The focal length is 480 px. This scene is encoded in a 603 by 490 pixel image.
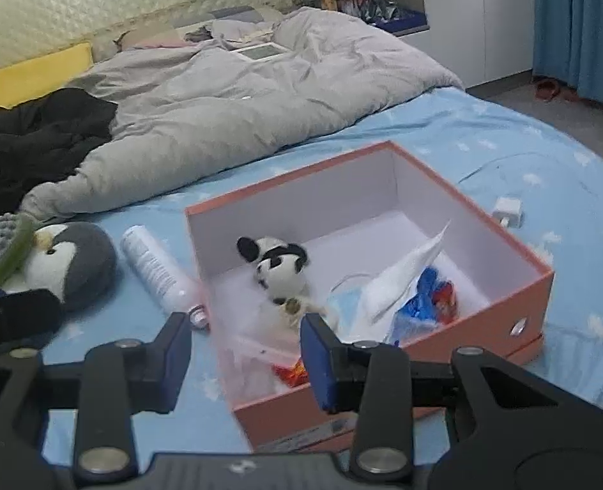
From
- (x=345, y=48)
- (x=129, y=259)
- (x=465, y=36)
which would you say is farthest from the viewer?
(x=465, y=36)

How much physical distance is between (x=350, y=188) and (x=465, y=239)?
19.7cm

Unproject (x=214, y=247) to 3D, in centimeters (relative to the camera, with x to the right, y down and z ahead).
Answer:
(-11.8, 0.4, 64.3)

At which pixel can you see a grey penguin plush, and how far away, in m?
[65, 257], 0.608 m

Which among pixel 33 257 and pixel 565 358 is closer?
pixel 565 358

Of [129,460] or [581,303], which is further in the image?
[581,303]

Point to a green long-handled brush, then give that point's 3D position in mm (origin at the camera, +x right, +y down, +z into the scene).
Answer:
[1, 250], at (-412, 14, 561)

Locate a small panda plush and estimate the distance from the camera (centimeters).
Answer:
[279,263], 57.7 centimeters

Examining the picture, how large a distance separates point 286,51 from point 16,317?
1.276 m

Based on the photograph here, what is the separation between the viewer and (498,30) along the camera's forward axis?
2.028 m

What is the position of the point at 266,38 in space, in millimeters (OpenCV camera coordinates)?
(-101, -648, 1389)

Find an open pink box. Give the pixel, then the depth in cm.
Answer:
(480, 225), 49.3 cm

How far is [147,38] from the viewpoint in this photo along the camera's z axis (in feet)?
5.807

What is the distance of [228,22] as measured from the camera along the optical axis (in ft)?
4.800

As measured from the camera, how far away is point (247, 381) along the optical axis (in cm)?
48.2

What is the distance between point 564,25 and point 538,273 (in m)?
2.199

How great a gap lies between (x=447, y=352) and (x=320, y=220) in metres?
0.342

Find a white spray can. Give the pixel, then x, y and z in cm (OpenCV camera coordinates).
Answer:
(158, 266), at (-19.4, 3.1, 62.4)

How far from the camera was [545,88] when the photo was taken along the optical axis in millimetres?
2199

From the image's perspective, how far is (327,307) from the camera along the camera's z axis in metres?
0.565

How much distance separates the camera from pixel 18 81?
5.337ft

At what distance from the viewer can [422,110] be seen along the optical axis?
0.961 m
